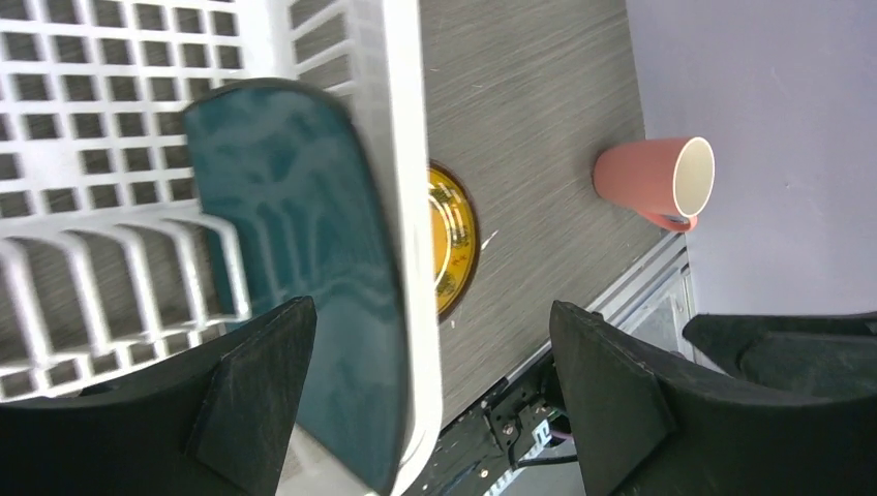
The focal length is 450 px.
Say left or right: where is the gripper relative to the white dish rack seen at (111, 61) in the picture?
right
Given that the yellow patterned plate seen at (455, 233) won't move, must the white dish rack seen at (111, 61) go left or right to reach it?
right
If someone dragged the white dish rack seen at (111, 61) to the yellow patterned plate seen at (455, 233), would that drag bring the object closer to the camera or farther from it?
farther
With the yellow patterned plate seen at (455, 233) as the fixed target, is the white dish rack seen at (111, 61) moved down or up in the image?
down
